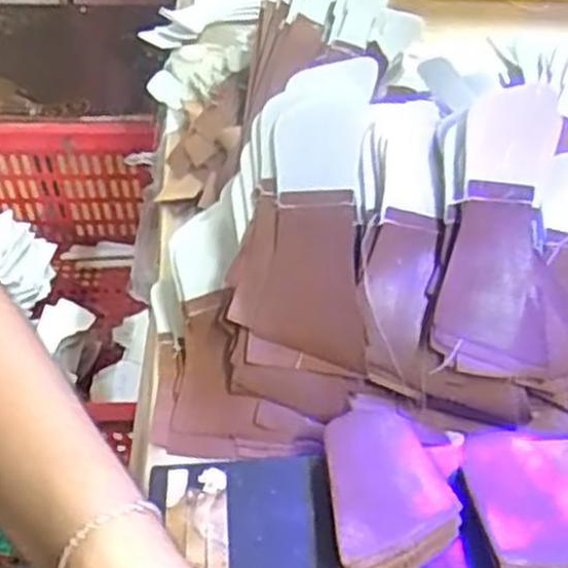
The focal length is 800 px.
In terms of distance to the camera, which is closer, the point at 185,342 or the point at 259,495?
the point at 259,495

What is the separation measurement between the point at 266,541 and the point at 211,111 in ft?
1.171

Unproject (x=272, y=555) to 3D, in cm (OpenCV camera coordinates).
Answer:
(-0.5, 13.1, 37.7)

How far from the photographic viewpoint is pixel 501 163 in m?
0.451

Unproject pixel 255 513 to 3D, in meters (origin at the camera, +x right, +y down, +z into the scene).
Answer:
(-0.014, 0.115, 0.395)

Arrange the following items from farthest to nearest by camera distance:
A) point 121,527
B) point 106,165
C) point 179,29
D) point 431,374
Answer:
point 106,165, point 179,29, point 431,374, point 121,527

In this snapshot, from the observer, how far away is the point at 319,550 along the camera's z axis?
1.239ft

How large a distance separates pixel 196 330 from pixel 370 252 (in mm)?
117

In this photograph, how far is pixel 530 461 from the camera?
15.55 inches

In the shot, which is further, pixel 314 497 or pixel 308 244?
pixel 308 244

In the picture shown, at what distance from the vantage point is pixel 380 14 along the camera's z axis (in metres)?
0.627

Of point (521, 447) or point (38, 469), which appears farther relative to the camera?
point (521, 447)

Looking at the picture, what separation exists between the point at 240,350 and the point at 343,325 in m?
0.062

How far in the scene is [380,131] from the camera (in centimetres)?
46.2

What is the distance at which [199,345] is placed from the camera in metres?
0.480

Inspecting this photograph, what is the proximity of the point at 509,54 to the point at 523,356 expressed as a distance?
297 mm

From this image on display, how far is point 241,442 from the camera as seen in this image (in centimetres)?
44.7

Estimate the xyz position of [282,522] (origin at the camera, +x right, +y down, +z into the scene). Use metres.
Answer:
(-0.001, 0.119, 0.391)

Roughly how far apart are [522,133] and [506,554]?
0.744ft

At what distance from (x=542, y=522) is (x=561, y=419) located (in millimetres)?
86

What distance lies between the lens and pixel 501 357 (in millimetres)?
430

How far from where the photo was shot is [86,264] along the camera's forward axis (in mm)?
1059

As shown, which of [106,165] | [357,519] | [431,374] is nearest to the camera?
[357,519]
